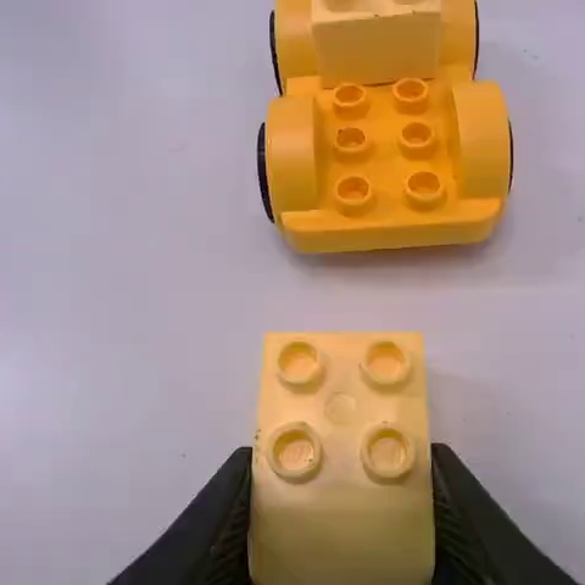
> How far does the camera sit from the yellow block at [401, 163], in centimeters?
Close to 11.6 cm.
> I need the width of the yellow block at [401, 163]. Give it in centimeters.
Looks like 5.5 cm.
